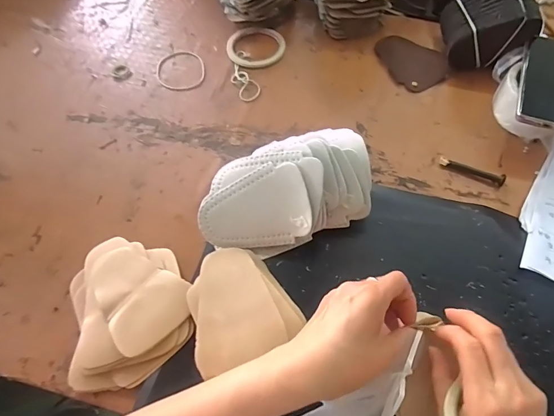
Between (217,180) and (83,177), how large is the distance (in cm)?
21.5

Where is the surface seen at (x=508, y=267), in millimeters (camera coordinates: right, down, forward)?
(259, 67, 373)

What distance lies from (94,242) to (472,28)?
576mm

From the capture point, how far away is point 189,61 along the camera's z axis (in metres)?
0.626

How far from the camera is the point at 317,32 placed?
62.8 cm

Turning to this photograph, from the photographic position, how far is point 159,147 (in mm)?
547

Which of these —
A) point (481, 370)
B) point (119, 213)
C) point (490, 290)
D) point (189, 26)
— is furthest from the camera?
point (189, 26)

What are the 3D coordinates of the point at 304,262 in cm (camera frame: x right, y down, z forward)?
(3.3, 6.3, 41.3)

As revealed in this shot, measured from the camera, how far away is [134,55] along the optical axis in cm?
64.6

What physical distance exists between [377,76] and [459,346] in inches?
17.06

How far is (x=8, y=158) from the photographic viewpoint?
562 mm

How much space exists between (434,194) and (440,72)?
0.743 ft

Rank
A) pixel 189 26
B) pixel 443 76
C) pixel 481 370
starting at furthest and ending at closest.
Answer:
pixel 189 26
pixel 443 76
pixel 481 370

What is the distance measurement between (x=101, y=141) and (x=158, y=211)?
154 mm

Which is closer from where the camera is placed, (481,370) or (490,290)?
(481,370)

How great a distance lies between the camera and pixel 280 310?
0.366 m

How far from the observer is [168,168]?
0.522m

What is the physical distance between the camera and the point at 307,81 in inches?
22.73

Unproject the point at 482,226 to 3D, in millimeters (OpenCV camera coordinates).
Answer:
(245, 22, 400)

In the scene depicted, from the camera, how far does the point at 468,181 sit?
0.456 metres

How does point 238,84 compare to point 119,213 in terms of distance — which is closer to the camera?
point 119,213

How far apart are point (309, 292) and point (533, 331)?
9.32 inches

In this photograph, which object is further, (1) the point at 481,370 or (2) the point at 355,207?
(2) the point at 355,207
